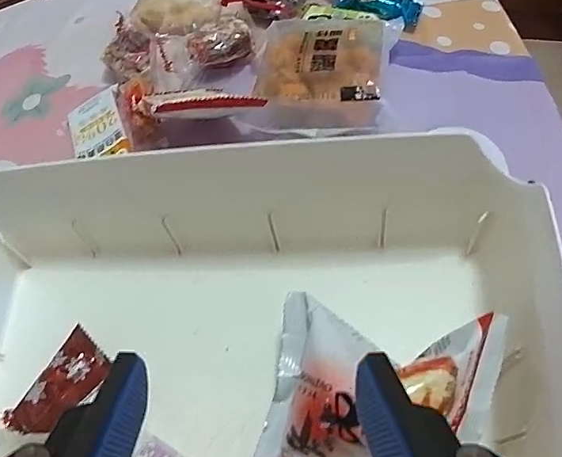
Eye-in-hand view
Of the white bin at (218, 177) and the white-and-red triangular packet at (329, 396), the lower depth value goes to the white-and-red triangular packet.
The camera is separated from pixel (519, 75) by 33.2 cm.
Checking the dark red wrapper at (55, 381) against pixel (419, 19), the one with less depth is the dark red wrapper at (55, 381).
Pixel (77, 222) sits 26.8 cm from the camera.
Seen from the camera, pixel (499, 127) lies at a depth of 30.9 cm.
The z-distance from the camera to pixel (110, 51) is 37.1 cm.
